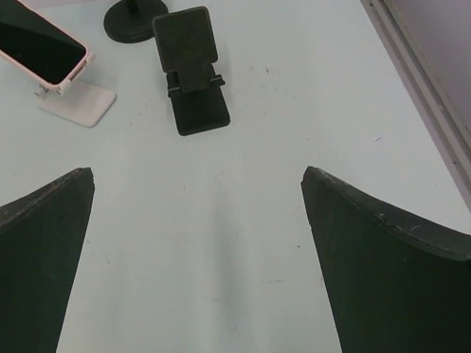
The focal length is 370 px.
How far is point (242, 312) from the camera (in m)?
0.35
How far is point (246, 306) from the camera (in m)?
0.35
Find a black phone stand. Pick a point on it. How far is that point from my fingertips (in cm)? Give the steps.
Where the fingertips would meet: at (196, 176), depth ≈ 14.9 cm
Black phone stand: at (195, 84), depth ≈ 44.9 cm
Ahead = object depth − fingertip depth = 44.9 − 14.9 = 30.0 cm
Right of the fingertips ≈ -0.3 cm
Down from the fingertips ≈ -7.7 cm
Distance = √(ahead² + right² + down²) = √(30.0² + (-0.3)² + (-7.7)²) = 31.0 cm
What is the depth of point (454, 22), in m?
0.48
